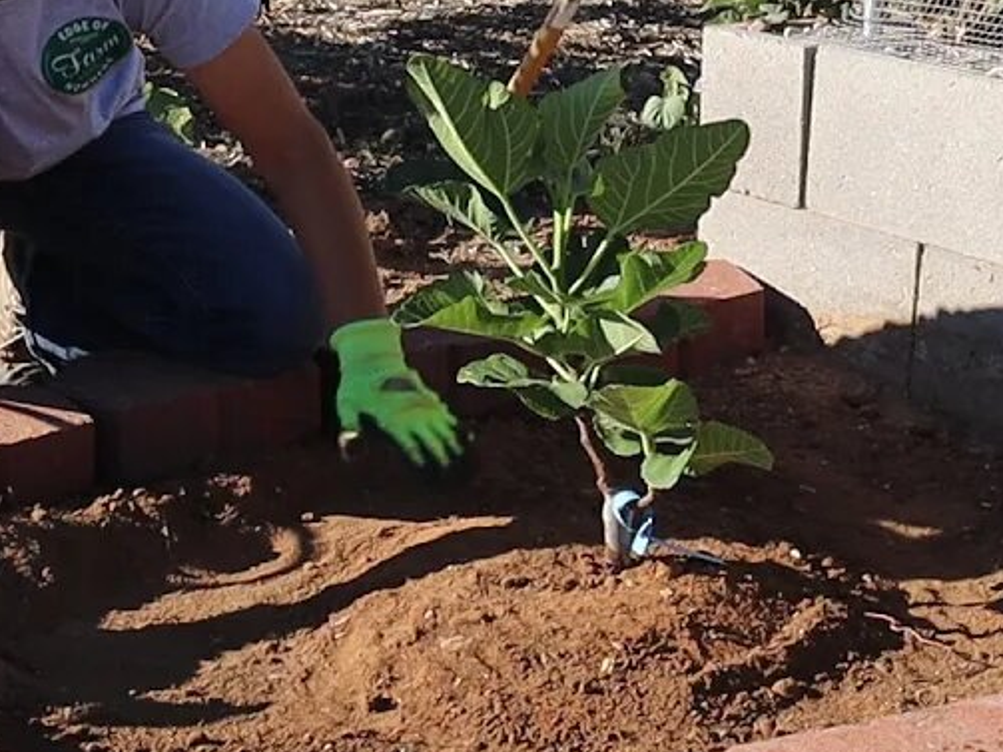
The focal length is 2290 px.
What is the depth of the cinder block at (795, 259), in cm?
389.0
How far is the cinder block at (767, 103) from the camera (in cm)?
391.4
